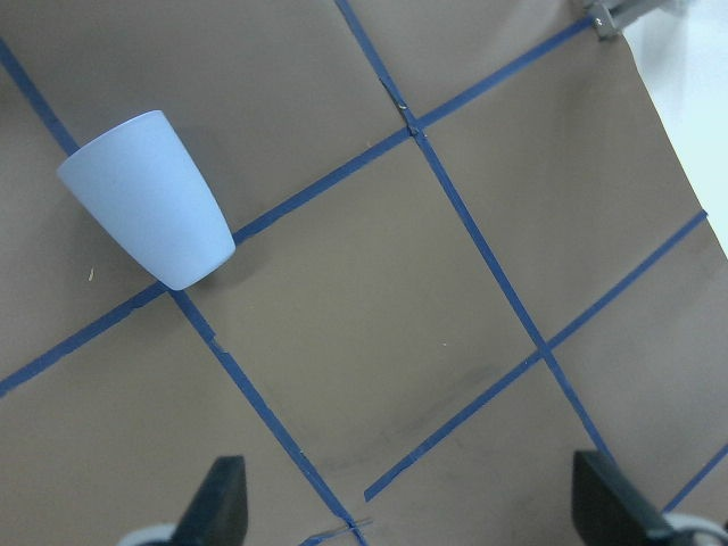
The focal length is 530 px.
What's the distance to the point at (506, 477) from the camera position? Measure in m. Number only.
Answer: 0.49
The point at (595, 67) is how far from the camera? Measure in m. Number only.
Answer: 0.50
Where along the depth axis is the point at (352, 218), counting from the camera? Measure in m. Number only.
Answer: 0.44
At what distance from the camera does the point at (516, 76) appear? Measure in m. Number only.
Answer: 0.48
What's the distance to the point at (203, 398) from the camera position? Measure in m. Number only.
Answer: 0.41
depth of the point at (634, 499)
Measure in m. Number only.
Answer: 0.12
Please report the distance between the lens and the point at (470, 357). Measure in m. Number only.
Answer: 0.48
